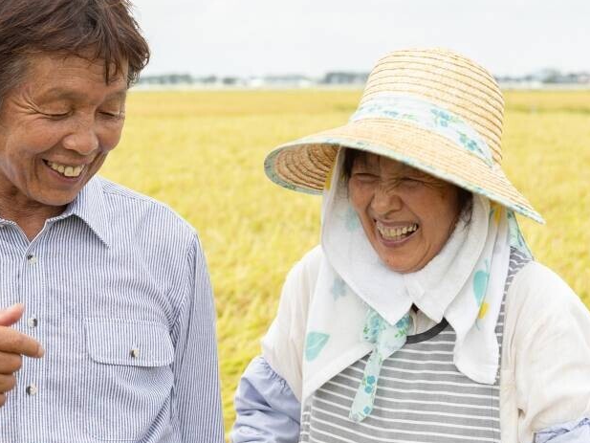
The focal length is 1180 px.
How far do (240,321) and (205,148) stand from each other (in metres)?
11.7

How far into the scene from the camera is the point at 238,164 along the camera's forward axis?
1389 cm

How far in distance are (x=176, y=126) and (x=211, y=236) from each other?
15.0m

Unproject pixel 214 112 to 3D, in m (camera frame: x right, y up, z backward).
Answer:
(-2.35, 3.20, -34.46)

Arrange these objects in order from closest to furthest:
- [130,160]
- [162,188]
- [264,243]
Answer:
[264,243] < [162,188] < [130,160]

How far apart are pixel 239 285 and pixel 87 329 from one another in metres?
3.64

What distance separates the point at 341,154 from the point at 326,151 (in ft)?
0.41

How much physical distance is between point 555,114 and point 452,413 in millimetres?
31141

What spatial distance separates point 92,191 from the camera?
1.82m

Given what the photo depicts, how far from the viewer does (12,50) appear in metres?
1.66

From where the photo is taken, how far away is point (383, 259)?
1.85m

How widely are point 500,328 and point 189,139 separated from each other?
655 inches

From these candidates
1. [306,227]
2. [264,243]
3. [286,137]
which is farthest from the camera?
[286,137]

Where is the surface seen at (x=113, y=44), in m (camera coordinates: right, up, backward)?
(-0.26, 0.25, -1.67)

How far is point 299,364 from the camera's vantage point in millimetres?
2027

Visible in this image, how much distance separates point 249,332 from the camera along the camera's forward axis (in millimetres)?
4328

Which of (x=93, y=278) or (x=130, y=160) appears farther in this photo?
(x=130, y=160)

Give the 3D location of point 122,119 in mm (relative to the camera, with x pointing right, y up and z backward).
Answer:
(-270, 161, -1838)

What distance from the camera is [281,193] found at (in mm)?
10633

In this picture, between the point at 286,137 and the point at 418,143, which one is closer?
the point at 418,143

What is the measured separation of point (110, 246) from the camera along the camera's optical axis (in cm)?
182

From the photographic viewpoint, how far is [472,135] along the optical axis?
1.87 metres

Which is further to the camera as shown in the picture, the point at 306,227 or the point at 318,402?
the point at 306,227
